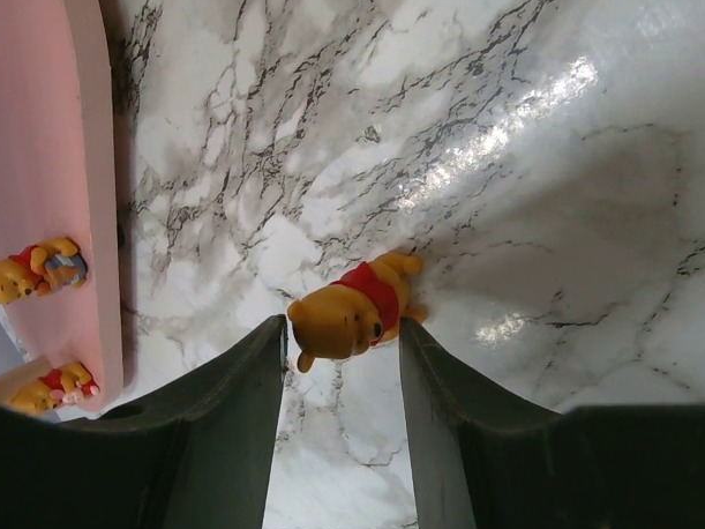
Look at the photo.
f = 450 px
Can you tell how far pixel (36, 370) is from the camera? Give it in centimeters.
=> 38.8 cm
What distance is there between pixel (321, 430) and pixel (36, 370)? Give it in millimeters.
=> 296 mm
